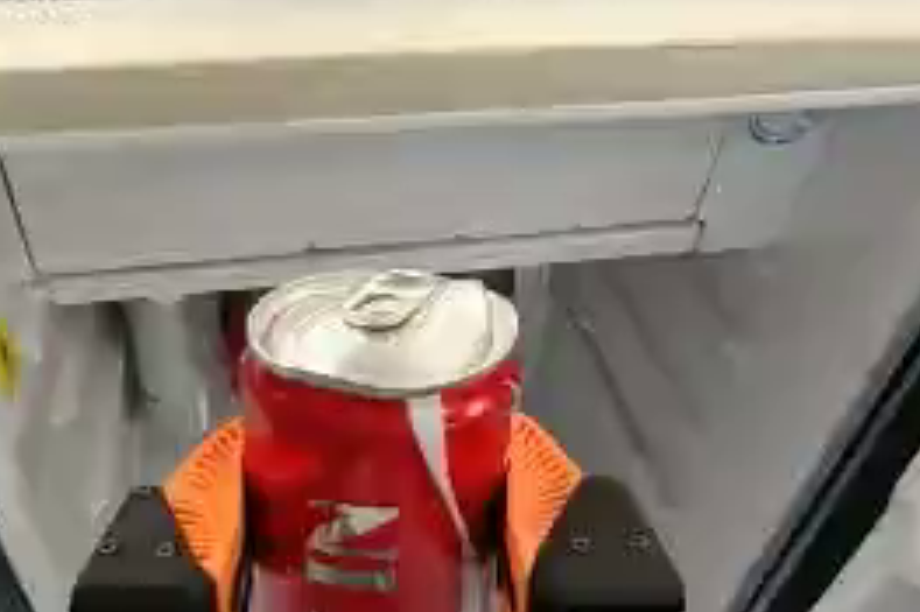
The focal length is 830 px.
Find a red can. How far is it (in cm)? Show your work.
Pixel: (379, 379)
Endpoints: (250, 519), (484, 519)
Size in pixels = 484 - 250 = 234 px
Real size ≈ 4.6 cm
Distance from the camera = focal length · real size / size in pixels = 830 · 4.6 / 234 = 16.3 cm
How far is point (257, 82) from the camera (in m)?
0.249
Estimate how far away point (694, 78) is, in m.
0.273
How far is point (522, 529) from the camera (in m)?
0.154
